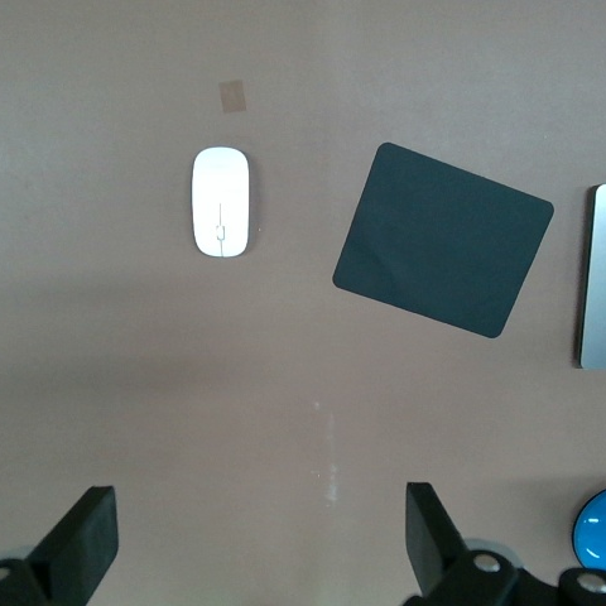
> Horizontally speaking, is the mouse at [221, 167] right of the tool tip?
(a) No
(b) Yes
a
